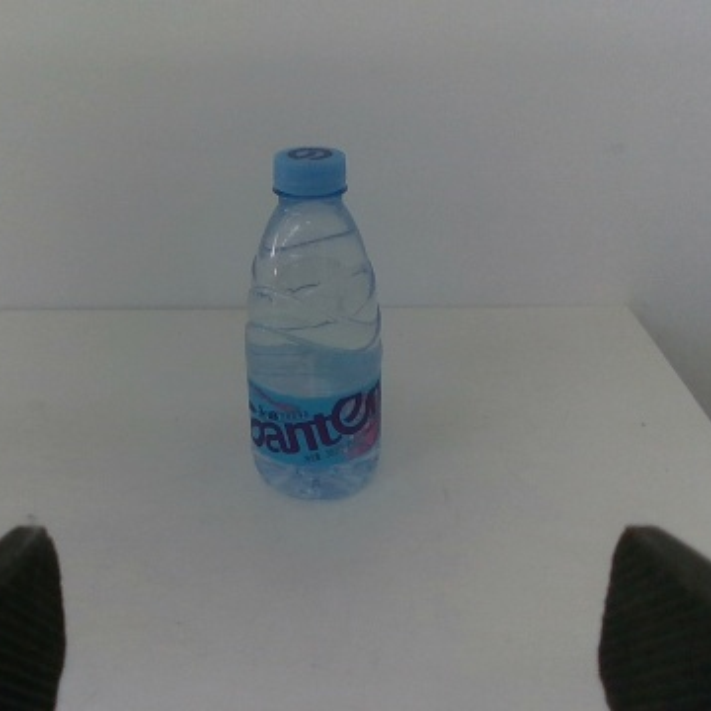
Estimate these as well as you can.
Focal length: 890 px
Tell the distance of the fingers tips to the bottle. My estimate: 28.9 centimetres.
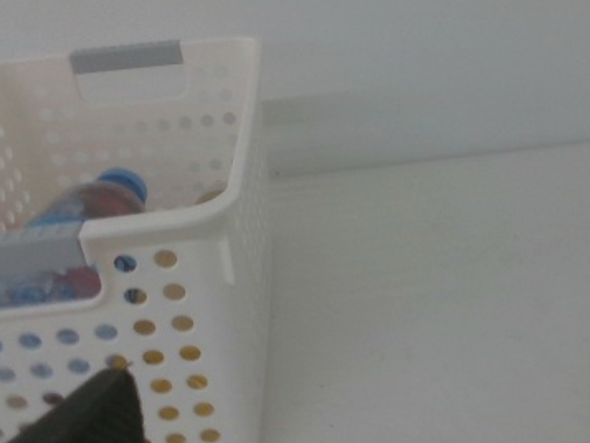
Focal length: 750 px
Tell the distance of the fingers tips to the bottle. My estimate: 32.3 centimetres.
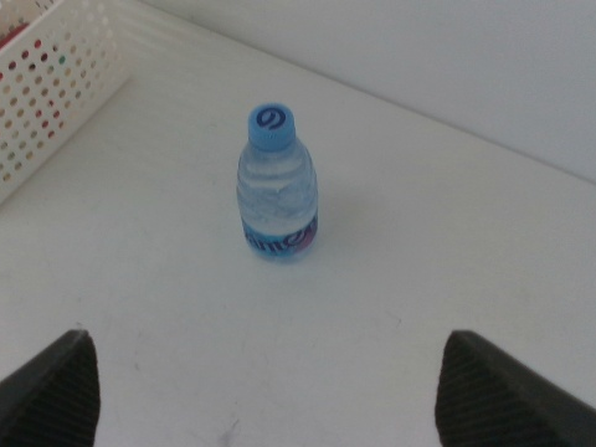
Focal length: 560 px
Tell the distance of the fingers tips to the bottle. My estimate: 29.2 centimetres.
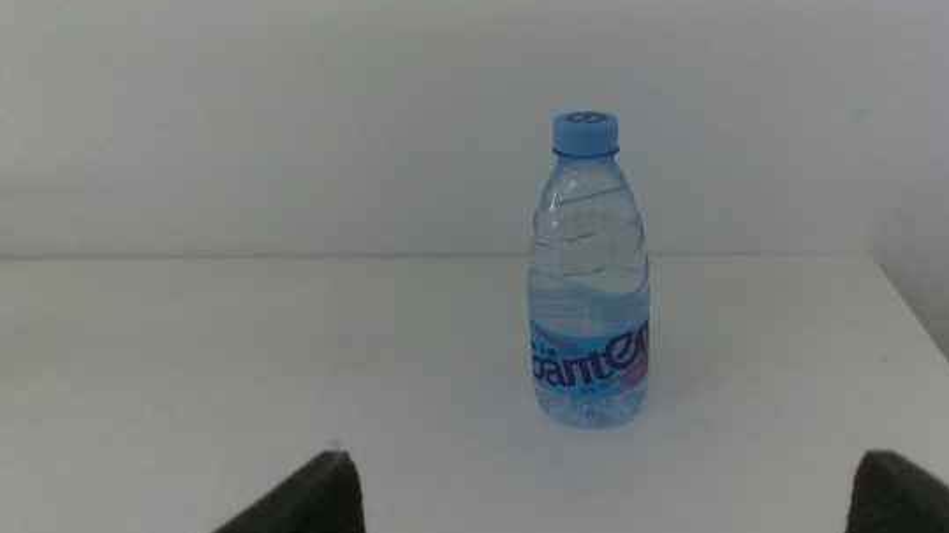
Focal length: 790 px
Tell the distance of the fingers tips to the bottle. My estimate: 28.6 centimetres.
